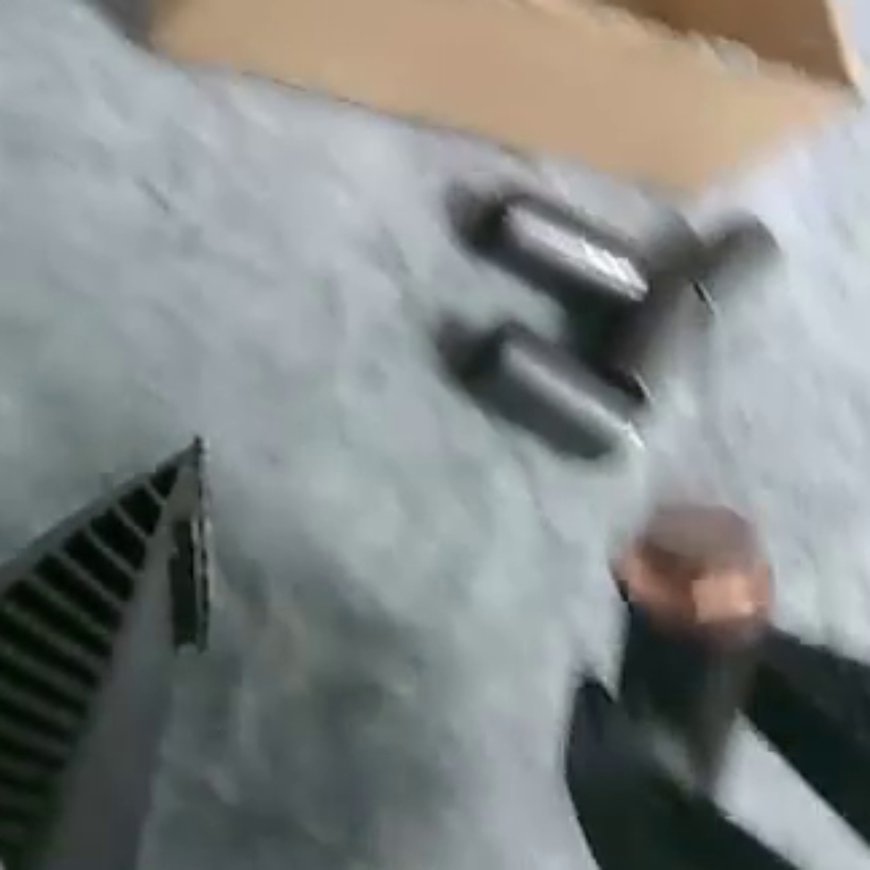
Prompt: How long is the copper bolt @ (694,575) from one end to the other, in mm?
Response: Approx. 37mm

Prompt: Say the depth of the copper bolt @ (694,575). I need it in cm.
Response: Approx. 15.4cm

